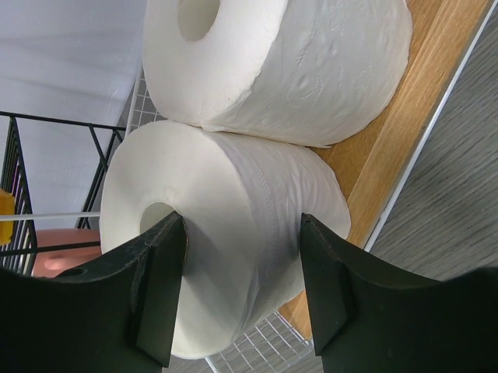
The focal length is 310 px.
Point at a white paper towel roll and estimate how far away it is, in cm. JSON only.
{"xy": [241, 190], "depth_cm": 11.6}
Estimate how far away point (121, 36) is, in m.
0.41
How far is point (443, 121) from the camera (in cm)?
16.7
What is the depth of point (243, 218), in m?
0.12
